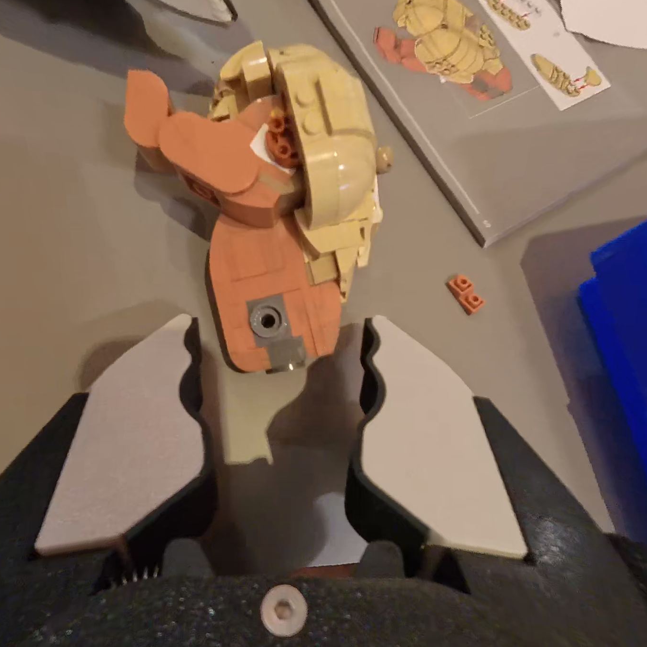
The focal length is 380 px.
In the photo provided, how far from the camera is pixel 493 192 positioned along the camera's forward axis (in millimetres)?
190

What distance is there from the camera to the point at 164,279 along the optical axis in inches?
5.65

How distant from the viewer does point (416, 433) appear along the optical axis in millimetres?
83

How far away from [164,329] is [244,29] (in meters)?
0.156

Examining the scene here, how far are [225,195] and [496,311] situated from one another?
0.126 meters

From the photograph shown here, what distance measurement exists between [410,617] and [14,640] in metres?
0.051

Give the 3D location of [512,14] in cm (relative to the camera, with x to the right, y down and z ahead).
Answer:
(9.6, -16.1, 22.4)

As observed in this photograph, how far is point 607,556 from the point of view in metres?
0.064

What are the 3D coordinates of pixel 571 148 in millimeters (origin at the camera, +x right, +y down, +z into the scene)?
(119, -85, 209)

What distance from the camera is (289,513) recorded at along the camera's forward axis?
0.133 meters

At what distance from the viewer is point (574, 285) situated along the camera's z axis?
191 millimetres

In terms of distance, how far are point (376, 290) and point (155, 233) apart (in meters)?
0.093

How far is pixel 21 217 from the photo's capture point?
0.444 ft

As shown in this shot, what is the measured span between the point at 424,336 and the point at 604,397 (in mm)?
85

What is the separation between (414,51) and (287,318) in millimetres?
158

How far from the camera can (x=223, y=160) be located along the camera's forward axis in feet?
0.374

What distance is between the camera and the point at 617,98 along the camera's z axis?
22.5 centimetres

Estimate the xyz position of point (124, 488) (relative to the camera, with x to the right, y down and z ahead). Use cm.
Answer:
(-3.6, 3.0, 6.3)
